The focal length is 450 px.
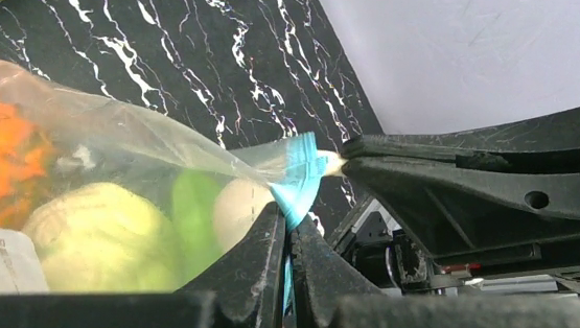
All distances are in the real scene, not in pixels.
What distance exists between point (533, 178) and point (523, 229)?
27mm

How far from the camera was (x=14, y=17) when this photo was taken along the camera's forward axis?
14.25 inches

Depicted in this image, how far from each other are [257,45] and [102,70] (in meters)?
0.23

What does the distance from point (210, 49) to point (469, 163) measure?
0.39m

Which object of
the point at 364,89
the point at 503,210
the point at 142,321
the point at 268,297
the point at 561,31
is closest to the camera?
the point at 142,321

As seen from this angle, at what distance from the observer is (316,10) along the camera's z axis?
71.6 cm

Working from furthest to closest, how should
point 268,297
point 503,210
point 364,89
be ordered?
point 364,89 → point 503,210 → point 268,297

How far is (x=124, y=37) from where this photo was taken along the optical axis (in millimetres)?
436

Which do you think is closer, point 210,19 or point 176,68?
point 176,68

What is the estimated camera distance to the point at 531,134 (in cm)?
19.6

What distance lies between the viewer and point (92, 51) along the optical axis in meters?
0.41

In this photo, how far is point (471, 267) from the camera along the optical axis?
229 millimetres

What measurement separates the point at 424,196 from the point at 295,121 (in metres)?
0.41

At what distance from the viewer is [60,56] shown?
38.3 centimetres

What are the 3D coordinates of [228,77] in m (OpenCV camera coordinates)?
(-0.072, -0.101, 0.529)

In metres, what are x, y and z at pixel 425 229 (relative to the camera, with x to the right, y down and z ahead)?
(0.066, 0.032, 0.221)

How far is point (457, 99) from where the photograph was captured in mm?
736

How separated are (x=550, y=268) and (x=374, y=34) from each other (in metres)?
0.61

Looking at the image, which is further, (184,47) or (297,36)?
(297,36)

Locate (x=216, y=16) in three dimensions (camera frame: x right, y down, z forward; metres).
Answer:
(-0.088, -0.178, 0.540)

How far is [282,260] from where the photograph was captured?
3.74 inches

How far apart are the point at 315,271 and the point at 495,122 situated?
28.26 inches

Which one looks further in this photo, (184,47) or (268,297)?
(184,47)
